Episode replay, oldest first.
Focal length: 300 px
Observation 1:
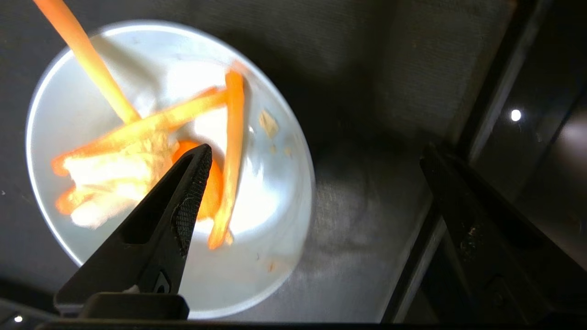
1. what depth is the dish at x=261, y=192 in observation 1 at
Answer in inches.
Approximately 6.1 in.
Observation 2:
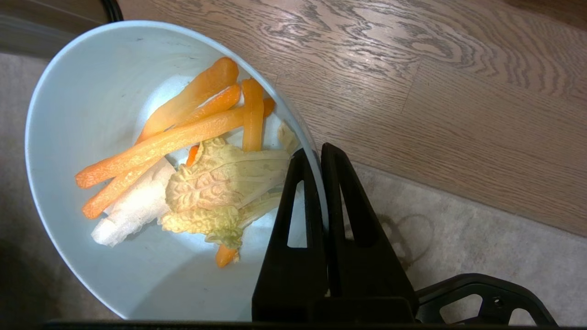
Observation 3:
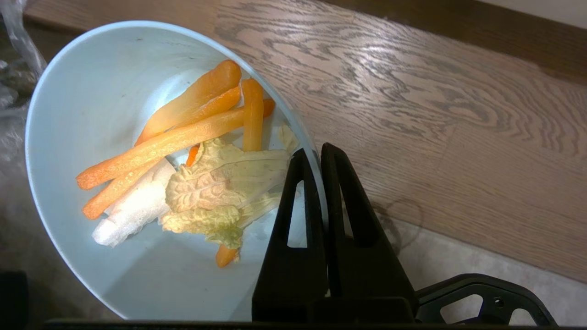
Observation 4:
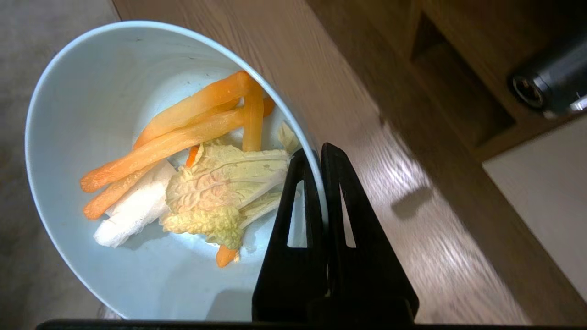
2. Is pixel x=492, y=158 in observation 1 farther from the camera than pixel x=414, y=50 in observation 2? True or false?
False.
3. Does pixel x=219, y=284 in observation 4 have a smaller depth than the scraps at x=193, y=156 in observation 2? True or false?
False.
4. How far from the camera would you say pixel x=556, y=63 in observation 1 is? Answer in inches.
Approximately 4.8 in.
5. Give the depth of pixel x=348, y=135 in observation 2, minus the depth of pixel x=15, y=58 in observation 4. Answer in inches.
-7.2 in.
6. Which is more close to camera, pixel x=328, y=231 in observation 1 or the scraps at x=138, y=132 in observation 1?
The scraps at x=138, y=132 in observation 1.
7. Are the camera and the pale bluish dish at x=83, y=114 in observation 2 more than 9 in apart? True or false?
False.
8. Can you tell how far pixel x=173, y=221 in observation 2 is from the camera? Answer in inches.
Approximately 5.1 in.
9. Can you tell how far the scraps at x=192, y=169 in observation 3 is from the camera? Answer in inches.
Approximately 5.1 in.
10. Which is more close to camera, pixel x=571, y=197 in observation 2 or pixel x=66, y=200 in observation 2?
Pixel x=66, y=200 in observation 2.
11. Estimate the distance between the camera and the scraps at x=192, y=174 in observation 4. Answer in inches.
Approximately 5.2 in.
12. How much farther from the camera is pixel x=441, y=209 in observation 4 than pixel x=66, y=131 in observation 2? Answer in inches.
16.1 in.
